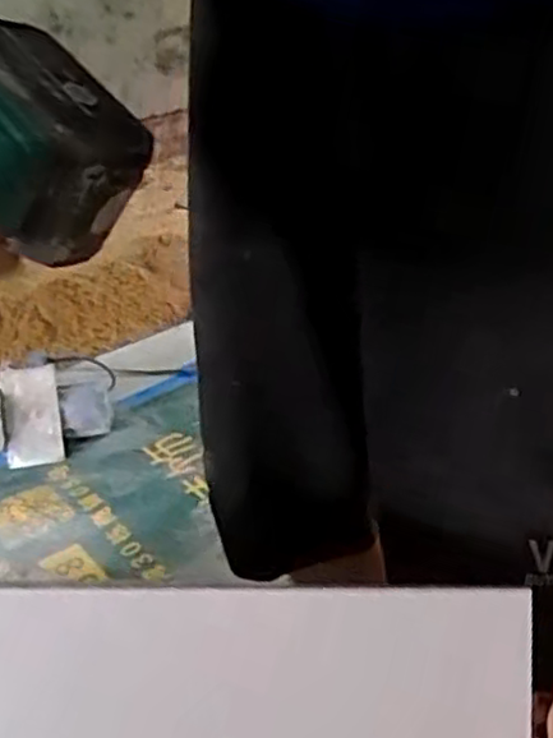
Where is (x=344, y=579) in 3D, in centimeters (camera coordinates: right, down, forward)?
(4.1, 12.9, 51.4)

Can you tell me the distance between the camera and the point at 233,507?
22.18 inches

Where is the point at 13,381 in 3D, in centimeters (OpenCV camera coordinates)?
(-47.2, 2.2, 144.6)

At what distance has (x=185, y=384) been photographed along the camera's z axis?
5.237ft

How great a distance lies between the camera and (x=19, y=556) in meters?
1.224

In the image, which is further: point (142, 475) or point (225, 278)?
point (142, 475)

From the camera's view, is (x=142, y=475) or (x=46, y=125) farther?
(x=142, y=475)

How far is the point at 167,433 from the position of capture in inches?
57.75

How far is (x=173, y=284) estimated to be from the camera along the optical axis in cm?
207.5

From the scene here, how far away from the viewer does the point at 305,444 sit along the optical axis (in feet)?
1.732

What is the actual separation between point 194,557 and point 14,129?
913mm

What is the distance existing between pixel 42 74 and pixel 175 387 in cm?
121.4

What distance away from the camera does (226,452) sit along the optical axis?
577 millimetres

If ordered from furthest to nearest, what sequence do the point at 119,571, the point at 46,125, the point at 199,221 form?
1. the point at 119,571
2. the point at 199,221
3. the point at 46,125

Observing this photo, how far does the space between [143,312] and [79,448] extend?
65.7cm

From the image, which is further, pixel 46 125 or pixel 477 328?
pixel 477 328

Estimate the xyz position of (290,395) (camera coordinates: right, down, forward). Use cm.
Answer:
(0.9, 1.7, 53.7)

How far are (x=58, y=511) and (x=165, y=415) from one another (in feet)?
0.964

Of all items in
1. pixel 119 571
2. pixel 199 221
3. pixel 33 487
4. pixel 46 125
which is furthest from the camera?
pixel 33 487

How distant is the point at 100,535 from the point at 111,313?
0.894 metres

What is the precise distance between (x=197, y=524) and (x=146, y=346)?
2.349 feet

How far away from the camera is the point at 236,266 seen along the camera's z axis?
55.2 centimetres

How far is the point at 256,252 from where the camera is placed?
1.765 feet
